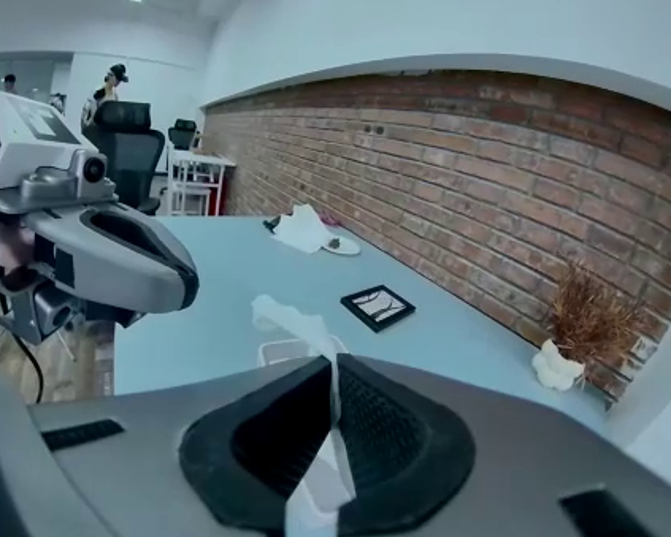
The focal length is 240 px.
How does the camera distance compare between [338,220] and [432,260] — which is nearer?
[432,260]

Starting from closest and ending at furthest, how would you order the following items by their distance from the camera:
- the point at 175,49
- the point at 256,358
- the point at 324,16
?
1. the point at 256,358
2. the point at 324,16
3. the point at 175,49

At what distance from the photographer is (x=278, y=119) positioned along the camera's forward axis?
145.0 centimetres

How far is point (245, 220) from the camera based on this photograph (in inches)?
33.17

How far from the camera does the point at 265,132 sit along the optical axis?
1615mm

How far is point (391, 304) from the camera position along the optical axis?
565 millimetres

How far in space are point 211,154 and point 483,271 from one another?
8.696 feet

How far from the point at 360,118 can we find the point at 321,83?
43.1 centimetres

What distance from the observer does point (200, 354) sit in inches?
12.89

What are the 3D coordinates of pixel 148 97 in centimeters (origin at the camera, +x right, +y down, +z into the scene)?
(-326.9, -284.7, 285.5)

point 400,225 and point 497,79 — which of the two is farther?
point 400,225

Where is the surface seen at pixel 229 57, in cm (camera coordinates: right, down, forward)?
(-125.2, -240.0, 200.3)

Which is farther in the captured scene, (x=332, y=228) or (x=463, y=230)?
(x=332, y=228)

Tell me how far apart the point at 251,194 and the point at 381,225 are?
1394mm

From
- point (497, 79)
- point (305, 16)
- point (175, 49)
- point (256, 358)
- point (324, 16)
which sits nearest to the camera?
point (256, 358)

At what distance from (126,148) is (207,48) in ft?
12.96

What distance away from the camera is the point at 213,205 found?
93.09 inches

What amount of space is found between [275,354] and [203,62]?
16.905 ft

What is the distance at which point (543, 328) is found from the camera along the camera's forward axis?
20.27 inches

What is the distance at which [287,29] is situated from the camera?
41.27 inches

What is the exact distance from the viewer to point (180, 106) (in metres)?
3.20

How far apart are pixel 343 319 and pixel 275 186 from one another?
131.1 cm

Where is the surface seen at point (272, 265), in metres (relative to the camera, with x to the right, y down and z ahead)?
(-0.166, -0.007, 0.615)
